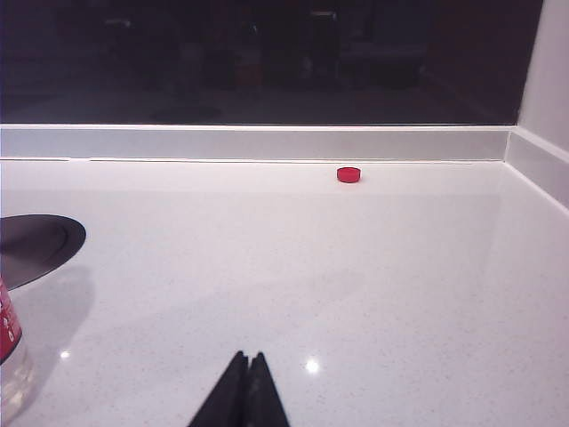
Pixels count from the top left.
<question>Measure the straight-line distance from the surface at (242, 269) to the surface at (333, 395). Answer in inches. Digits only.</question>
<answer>6.1</answer>
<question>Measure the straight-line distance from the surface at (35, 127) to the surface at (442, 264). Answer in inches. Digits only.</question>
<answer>25.7</answer>
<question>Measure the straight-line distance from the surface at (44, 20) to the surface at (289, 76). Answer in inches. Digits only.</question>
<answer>14.9</answer>
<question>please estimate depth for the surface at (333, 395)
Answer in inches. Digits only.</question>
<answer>9.4</answer>
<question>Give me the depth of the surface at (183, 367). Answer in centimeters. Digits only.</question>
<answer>25.8</answer>
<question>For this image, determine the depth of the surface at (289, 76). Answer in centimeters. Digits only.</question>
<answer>63.6</answer>
